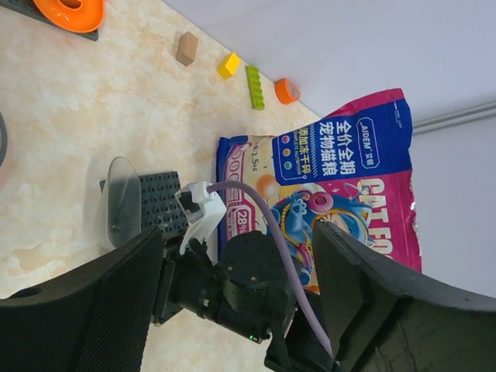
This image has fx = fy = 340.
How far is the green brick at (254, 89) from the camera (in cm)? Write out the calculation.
Actual size ~ 9.7 cm
Opposite edges: (251, 66), (258, 109)
Size in the image = sqrt((258 - 251)**2 + (109 - 66)**2) = 44 px
Distance from the camera = focal length * actual size / size in the image = 340 * 9.7 / 44 = 75.0 cm
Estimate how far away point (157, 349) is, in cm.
47.9
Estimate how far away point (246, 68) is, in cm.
73.1
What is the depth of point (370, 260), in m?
0.105
